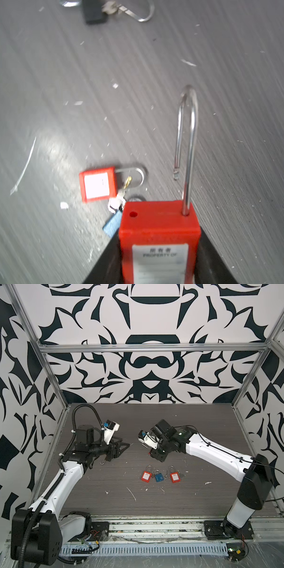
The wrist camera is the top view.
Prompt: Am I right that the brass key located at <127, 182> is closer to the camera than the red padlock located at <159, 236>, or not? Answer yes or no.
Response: No

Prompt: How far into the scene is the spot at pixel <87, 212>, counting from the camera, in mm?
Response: 241 millimeters, roughly.

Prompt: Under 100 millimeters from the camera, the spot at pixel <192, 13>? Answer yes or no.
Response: No

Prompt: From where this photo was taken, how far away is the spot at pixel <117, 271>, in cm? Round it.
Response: I'd say 8 centimeters.

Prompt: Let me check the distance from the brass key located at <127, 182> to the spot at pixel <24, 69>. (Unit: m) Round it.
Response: I'd say 0.21 meters.

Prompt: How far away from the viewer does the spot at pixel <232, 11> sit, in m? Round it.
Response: Roughly 0.24 meters.

